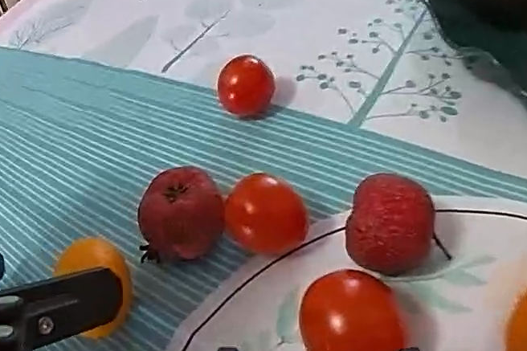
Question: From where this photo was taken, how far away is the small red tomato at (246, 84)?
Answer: 21.2 cm

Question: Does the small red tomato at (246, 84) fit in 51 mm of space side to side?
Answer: yes

